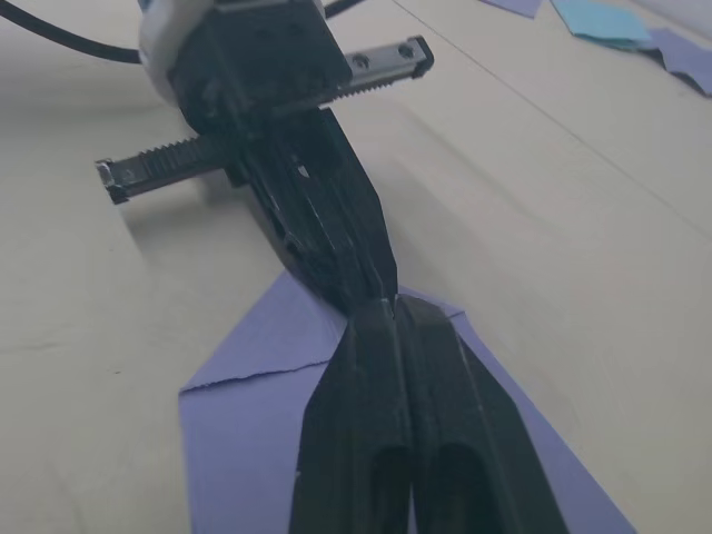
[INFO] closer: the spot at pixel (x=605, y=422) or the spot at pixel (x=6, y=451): the spot at pixel (x=6, y=451)
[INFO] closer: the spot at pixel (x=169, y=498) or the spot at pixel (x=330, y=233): the spot at pixel (x=169, y=498)
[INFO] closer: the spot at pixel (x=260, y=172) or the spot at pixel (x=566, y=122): the spot at pixel (x=260, y=172)
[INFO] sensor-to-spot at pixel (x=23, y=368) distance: 12.1 centimeters
